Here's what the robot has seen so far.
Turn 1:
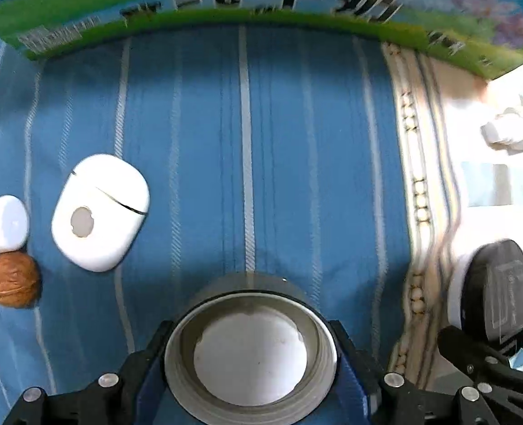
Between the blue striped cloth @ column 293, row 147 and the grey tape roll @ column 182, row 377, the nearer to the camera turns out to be the grey tape roll.
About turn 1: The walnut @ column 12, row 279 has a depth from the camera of 127 millimeters.
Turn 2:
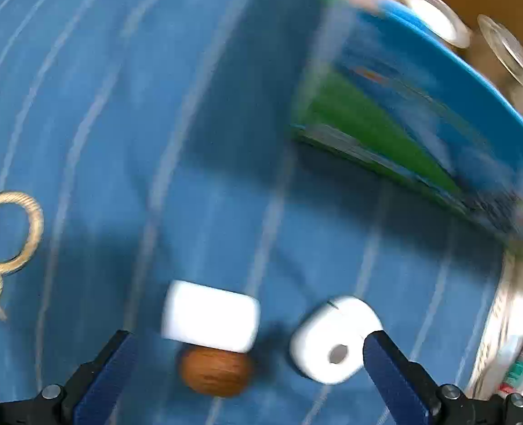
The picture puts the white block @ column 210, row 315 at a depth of 146 millimeters.
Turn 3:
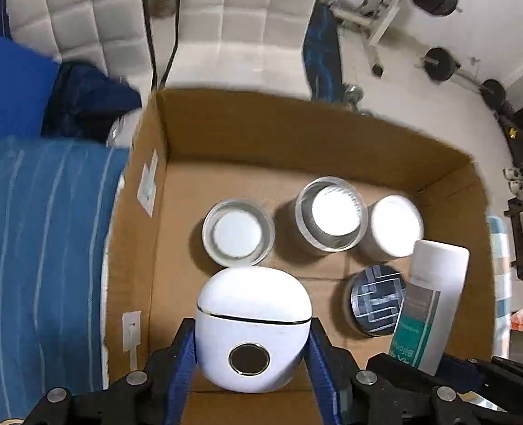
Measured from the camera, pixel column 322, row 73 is 1215 millimeters away.
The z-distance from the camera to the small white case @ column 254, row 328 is 91 millimeters.
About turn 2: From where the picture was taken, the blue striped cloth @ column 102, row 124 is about 188 millimeters away.
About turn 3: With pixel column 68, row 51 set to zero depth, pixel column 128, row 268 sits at -368 millimeters.
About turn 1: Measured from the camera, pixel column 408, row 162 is 169 millimeters away.
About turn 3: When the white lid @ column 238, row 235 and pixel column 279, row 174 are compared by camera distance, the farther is pixel column 279, row 174.
